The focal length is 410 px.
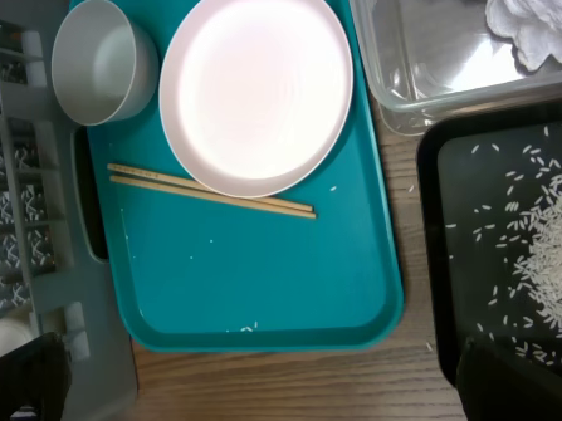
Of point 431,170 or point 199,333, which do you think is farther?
point 199,333

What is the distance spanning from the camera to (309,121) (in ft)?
1.112

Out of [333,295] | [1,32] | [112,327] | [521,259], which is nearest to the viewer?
[521,259]

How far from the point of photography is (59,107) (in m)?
0.416

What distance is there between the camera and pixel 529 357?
0.957ft

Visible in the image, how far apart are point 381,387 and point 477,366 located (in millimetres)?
279

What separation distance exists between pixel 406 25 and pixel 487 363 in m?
0.279

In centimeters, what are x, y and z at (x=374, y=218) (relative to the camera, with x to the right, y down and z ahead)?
(7.3, 0.6, 32.7)

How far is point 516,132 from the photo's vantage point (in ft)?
0.927

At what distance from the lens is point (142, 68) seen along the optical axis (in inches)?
14.46

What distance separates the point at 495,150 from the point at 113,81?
1.209 ft

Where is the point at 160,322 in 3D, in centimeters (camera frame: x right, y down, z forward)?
(-13.0, 12.0, 43.3)

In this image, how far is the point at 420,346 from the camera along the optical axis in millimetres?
325

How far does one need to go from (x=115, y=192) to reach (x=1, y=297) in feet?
0.802

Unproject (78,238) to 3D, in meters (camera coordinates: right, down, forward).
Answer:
(-0.213, 0.029, 0.418)

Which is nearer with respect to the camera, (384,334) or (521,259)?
(521,259)

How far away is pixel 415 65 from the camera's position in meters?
0.303

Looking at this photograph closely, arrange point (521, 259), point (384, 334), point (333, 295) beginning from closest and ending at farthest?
1. point (521, 259)
2. point (384, 334)
3. point (333, 295)

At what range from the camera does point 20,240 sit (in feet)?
1.211

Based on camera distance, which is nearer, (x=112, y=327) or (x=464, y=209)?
(x=464, y=209)

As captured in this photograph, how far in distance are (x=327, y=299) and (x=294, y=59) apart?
20.4 centimetres

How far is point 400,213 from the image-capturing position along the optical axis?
320 mm

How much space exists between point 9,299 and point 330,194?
1.495 feet
